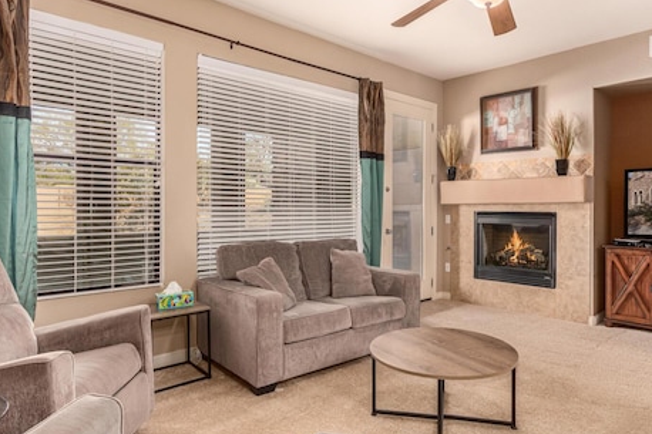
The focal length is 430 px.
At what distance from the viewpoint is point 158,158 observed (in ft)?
10.6

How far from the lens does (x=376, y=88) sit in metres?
4.55

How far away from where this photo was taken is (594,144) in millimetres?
4226

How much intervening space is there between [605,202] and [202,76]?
421cm

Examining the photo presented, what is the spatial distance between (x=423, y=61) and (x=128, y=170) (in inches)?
133

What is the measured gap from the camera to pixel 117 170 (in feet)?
9.96

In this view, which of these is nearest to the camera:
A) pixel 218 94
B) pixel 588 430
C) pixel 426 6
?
pixel 588 430

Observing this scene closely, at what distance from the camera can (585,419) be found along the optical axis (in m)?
2.30

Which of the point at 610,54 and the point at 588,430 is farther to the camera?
the point at 610,54

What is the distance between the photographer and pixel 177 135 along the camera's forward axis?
10.7 ft

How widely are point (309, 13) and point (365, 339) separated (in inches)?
108

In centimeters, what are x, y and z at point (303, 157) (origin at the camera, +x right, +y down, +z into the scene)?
(-20, -57, 414)

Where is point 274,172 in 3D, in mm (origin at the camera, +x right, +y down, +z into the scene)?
(-458, -399, 3909)

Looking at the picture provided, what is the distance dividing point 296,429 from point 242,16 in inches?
124

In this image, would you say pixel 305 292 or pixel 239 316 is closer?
pixel 239 316

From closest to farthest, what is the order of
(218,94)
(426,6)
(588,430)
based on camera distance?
(588,430), (426,6), (218,94)

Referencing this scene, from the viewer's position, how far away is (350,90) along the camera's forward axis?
4471 millimetres

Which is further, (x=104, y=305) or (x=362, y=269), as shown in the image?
(x=362, y=269)

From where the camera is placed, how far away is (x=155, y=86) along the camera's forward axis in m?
3.20

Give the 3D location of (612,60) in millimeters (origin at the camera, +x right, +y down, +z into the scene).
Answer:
(2830, -1545, 4034)

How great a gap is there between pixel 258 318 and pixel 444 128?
3.84 metres

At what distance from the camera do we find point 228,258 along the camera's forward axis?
10.9 ft

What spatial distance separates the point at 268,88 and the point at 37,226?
2.05m
